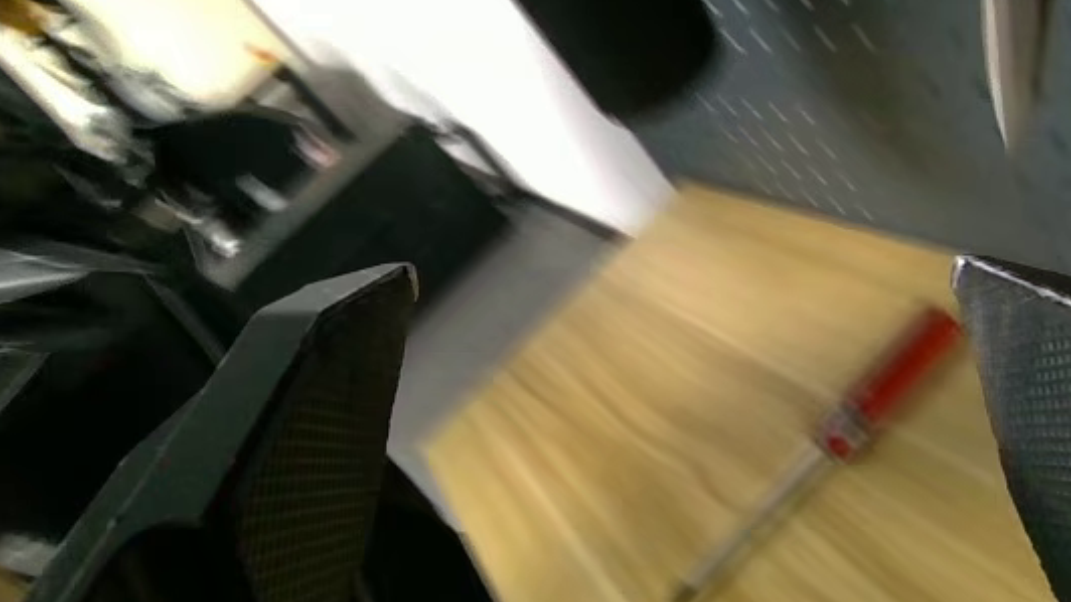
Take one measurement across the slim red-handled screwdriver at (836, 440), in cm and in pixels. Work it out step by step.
Actual size: about 16.6 cm
Edge pixels: (692, 601), (948, 317)
Size in pixels = sqrt((948 - 692)^2 + (601 - 317)^2) = 382 px
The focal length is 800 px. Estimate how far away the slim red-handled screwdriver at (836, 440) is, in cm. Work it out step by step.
Depth = focal length * actual size / size in pixels = 800 * 16.6 / 382 = 34.8 cm
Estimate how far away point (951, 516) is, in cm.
29.2
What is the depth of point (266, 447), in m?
0.063
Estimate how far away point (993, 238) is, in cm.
38.6
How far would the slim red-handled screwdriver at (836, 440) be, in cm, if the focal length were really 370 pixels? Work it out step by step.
Depth = focal length * actual size / size in pixels = 370 * 16.6 / 382 = 16.1 cm
